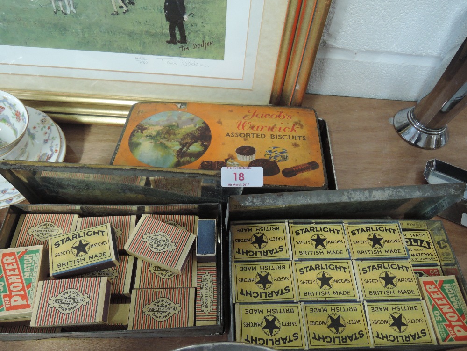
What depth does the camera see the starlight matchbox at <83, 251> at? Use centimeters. I'd say 35.5 centimeters.
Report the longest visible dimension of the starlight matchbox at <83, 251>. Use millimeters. About 56 millimeters.
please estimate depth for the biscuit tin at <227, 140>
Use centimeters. 44.3 centimeters, roughly.
